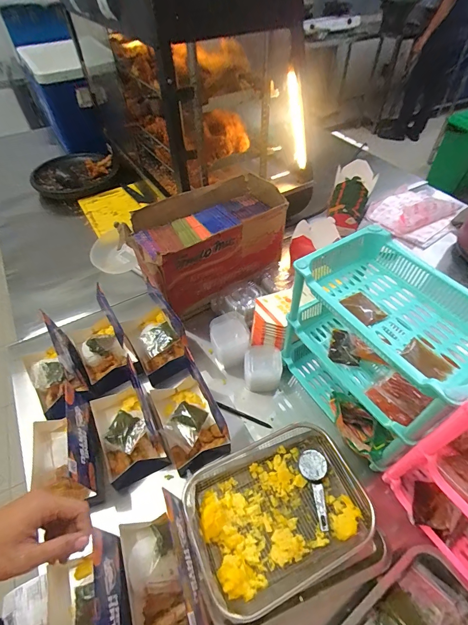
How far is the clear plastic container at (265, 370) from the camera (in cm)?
74.8
